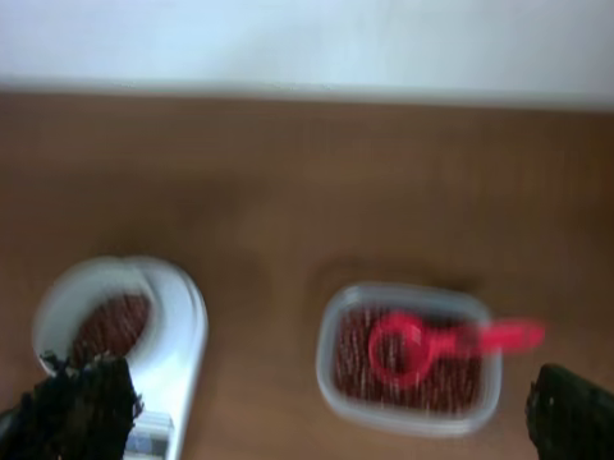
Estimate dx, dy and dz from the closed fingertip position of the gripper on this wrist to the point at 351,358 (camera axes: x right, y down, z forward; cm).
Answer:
(3.5, 8.4, 28.8)

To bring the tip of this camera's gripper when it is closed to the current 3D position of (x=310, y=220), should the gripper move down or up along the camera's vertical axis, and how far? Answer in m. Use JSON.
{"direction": "up", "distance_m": 0.046}

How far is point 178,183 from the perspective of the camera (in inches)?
22.60

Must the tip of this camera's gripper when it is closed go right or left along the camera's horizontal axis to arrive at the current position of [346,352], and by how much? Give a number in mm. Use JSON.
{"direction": "right", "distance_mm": 30}

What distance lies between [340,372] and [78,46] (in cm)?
59.2

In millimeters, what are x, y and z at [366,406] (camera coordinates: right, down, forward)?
(51, 151, 351)

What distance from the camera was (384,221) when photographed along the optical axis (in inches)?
19.65

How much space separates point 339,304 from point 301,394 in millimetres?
114

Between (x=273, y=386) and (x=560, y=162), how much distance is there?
0.433 m

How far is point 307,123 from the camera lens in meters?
0.583

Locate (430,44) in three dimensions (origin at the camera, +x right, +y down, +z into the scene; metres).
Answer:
(0.155, -0.233, 0.507)

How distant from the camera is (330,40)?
533mm

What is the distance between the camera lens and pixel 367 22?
1.634 feet

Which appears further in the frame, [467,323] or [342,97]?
[342,97]

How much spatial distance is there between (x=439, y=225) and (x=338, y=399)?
237mm

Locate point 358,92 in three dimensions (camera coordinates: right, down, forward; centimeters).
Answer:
(7.5, -19.8, 59.3)

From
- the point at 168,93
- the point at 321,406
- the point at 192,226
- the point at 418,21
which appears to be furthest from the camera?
the point at 168,93

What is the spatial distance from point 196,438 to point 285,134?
38.6cm

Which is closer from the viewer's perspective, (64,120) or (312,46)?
(312,46)

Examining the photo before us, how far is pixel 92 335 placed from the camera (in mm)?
446

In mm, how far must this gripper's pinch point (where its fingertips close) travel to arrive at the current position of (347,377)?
298

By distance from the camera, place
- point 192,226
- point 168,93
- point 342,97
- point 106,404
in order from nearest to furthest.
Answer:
point 106,404 < point 192,226 < point 342,97 < point 168,93

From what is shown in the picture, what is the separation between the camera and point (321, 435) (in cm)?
41.2

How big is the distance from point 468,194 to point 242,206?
28.5 cm

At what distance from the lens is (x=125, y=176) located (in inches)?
23.41

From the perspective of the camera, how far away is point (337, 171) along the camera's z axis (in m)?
0.540

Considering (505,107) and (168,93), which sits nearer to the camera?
(505,107)
